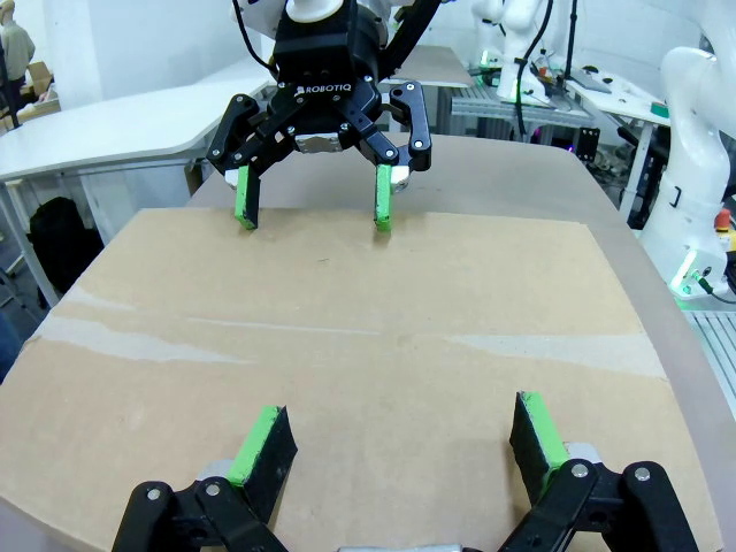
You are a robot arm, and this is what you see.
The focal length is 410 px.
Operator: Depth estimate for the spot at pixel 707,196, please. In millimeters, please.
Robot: Approximately 483 mm
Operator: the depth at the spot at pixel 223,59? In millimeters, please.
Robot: Approximately 2274 mm
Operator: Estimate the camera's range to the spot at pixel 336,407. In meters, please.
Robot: Approximately 0.16 m
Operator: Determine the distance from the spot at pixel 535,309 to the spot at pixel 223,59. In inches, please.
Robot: Approximately 110 in
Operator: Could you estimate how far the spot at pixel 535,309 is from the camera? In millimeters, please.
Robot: Approximately 199 mm
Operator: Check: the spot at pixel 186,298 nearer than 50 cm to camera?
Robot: Yep
